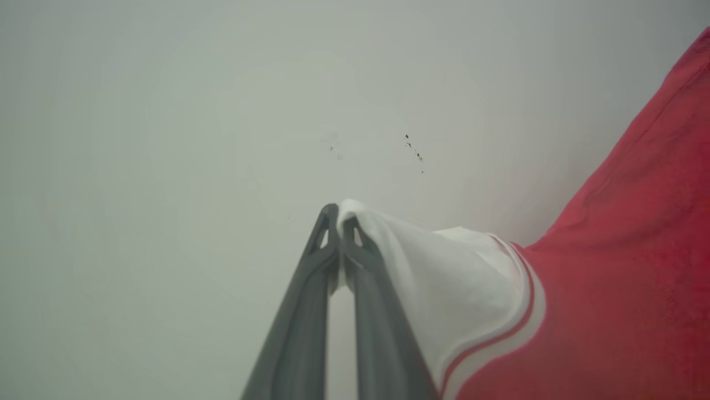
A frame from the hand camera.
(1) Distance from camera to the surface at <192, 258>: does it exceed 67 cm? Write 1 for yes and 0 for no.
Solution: 0
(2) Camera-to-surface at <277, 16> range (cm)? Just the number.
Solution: 35.0
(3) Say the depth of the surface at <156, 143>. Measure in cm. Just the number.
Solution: 33.4
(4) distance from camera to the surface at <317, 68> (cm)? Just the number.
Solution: 35.7
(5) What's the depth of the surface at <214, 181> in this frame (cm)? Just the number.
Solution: 34.4
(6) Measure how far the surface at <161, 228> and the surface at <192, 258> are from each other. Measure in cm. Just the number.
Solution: 5.3
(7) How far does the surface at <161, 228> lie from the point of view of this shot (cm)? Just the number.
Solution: 33.7
